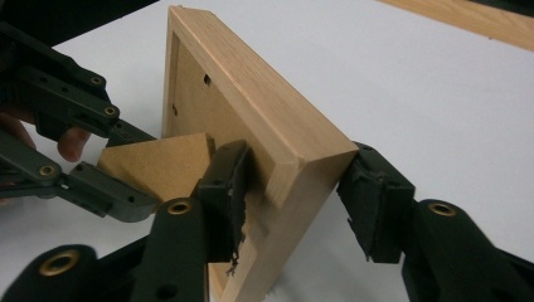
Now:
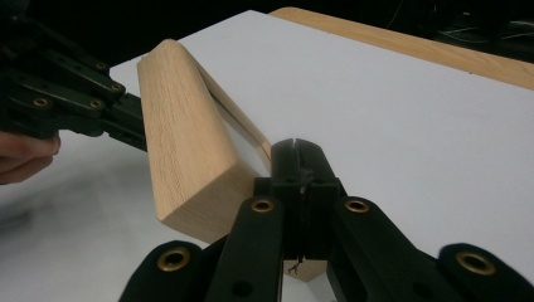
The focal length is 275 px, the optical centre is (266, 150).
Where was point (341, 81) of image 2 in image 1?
[344, 46]
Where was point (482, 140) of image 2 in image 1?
[490, 118]
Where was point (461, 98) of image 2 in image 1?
[474, 69]
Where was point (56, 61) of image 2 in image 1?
moved
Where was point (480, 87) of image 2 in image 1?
[498, 56]
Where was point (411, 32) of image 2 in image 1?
out of view
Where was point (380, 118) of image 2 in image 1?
[382, 91]
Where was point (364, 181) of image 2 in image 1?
hidden
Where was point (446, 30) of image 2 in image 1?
out of view
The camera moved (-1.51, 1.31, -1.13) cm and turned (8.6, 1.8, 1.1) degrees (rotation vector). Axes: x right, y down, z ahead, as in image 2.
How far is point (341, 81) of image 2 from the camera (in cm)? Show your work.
Match in image 1: (344, 46)
Lens distortion: small
Without the rotation = (344, 46) rotated by (-8.6, -1.8, -1.1) degrees = (330, 90)
Disparity in x = 330 - 341 = -11 px
Pixels from centre = 330 - 266 = 64 px
Depth = (focal length * move right - pixels from centre * move ahead) / disparity = (275 * (-1.51) - 64 * (-1.13)) / (-11) = (-415.25 - (-72.32)) / (-11) = -342.93 / (-11) = 31.2 cm
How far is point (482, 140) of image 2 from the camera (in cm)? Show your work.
Match in image 1: (490, 118)
Lens distortion: small
Without the rotation = (490, 118) rotated by (-8.6, -1.8, -1.1) degrees = (474, 156)
Disparity in y = 156 - 140 = 16 px
Pixels from centre = 156 - 150 = 6 px
Depth = (focal length * move down - pixels from centre * move ahead) / disparity = (275 * 1.31 - 6 * (-1.13)) / 16 = (360.25 - (-6.78)) / 16 = 367.03 / 16 = 22.9 cm
